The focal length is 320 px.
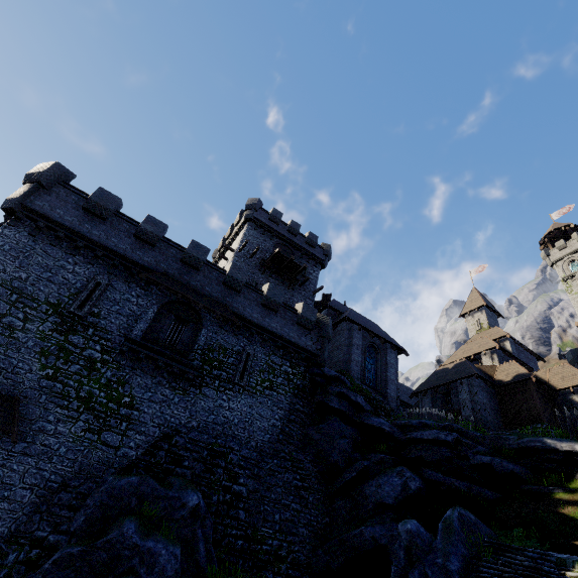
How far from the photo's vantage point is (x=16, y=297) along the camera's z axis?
1539 cm

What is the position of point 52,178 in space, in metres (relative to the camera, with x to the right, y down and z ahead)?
(-13.33, -6.24, 18.61)

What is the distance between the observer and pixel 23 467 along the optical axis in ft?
41.6

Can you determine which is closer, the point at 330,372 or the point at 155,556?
the point at 155,556

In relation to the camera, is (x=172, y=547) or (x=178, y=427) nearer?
(x=172, y=547)

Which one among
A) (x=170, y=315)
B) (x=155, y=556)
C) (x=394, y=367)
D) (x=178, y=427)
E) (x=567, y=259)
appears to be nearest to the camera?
(x=155, y=556)

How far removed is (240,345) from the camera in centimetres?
2052

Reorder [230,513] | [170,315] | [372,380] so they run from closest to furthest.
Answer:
[230,513]
[170,315]
[372,380]

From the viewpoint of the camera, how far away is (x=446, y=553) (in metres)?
11.9

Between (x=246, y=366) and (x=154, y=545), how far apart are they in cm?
1016

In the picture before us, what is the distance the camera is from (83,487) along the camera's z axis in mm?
12921

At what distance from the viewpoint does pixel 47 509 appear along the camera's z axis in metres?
12.3

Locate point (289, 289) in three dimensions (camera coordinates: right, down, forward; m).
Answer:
(0.02, 0.06, 33.23)

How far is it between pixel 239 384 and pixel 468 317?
131 ft

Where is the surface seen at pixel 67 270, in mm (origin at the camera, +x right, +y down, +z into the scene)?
(-11634, -921, 17166)

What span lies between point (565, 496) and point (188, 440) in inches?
772

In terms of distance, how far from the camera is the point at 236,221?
37.5 metres

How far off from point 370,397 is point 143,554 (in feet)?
55.4

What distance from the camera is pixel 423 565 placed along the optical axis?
12.0 meters

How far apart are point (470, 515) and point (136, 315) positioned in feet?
62.7

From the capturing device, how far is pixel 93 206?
18.9m

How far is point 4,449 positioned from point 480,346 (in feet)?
131

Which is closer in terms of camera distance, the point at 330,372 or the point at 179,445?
the point at 179,445
